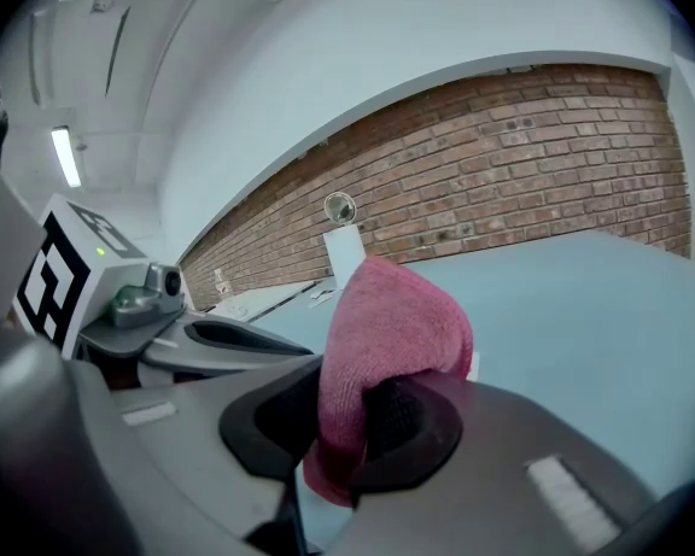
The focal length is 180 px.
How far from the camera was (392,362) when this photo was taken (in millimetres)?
81

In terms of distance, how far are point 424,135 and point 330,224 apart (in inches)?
22.88

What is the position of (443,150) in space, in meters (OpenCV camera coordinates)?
(0.366, -0.479, 0.552)

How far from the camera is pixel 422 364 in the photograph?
0.082 metres

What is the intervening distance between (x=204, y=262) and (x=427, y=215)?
2.378 m

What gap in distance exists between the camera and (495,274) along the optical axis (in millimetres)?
383

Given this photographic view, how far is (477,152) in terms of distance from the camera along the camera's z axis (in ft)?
1.634

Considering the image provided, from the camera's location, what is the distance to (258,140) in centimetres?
77.7

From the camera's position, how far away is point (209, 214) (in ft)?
4.072

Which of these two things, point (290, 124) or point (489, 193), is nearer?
point (489, 193)

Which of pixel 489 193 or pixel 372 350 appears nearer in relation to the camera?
pixel 372 350

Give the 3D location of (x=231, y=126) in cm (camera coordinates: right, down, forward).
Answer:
(-77.1, -99.4, 85.0)

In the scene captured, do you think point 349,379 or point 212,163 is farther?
point 212,163

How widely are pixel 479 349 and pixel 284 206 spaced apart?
109.7cm

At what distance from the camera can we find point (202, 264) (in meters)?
1.934

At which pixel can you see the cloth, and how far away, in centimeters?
(391, 326), 9.1 centimeters

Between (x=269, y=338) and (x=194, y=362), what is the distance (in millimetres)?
68

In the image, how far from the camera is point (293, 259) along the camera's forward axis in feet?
3.554
